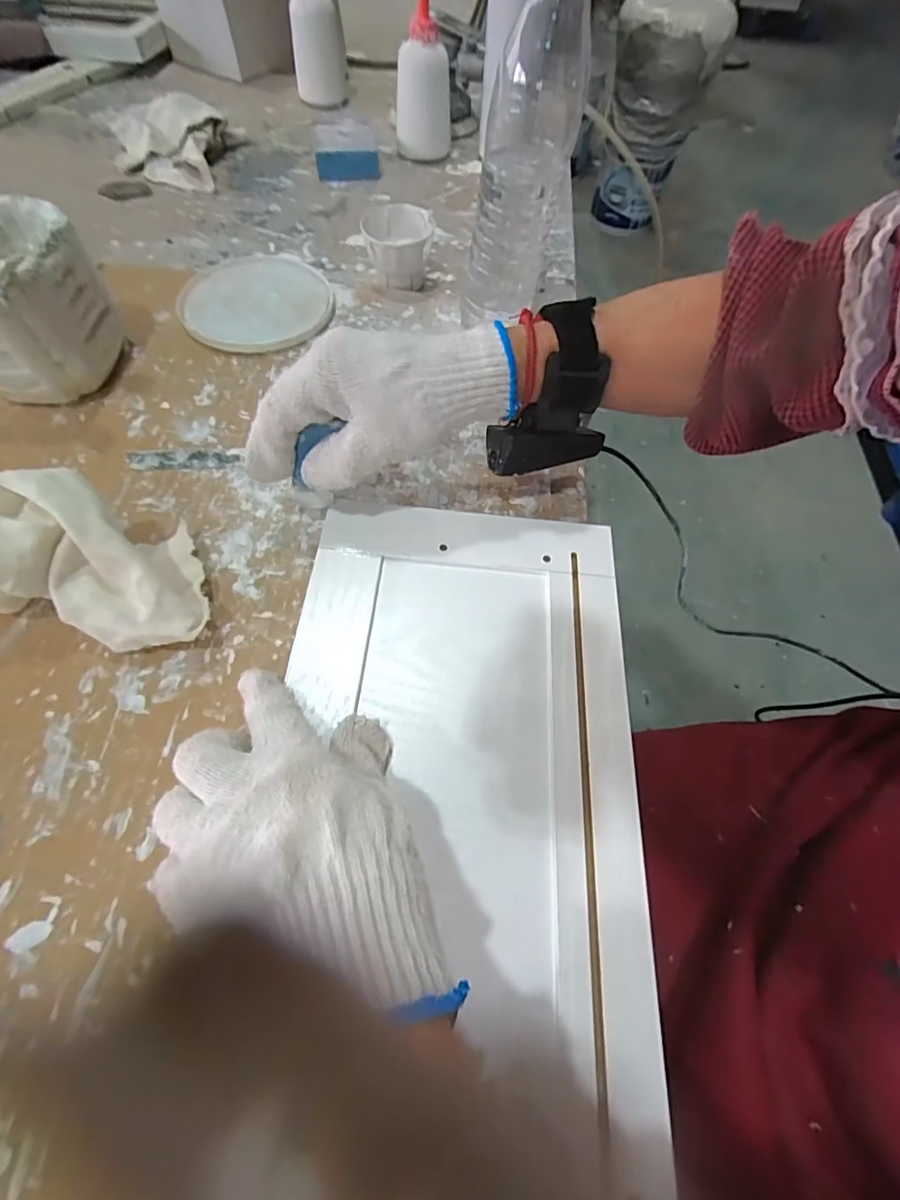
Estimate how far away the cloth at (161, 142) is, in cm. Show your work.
Endpoints: (109, 128), (227, 128)
Real span ≈ 13.1 cm
Span in the image = 227 - 109 = 118 px
Focal length ≈ 510 px
Distance from the camera = focal length × real span / span in the image = 510 × 13.1 / 118 = 56.6 cm
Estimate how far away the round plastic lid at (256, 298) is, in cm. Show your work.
Endpoints: (177, 311), (334, 298)
Real span ≈ 13.4 cm
Span in the image = √((334 - 177)² + (311 - 298)²) = 158 px
Distance from the camera = focal length × real span / span in the image = 510 × 13.4 / 158 = 43.3 cm
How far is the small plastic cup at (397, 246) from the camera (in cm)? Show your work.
Endpoints: (396, 202), (396, 289)
Real span ≈ 7.8 cm
Span in the image = 289 - 202 = 87 px
Distance from the camera = focal length × real span / span in the image = 510 × 7.8 / 87 = 45.7 cm
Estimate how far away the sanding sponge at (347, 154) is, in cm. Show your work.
Endpoints: (314, 150), (378, 151)
Real span ≈ 7.4 cm
Span in the image = √((378 - 314)² + (151 - 150)²) = 64 px
Distance from the camera = focal length × real span / span in the image = 510 × 7.4 / 64 = 59.0 cm
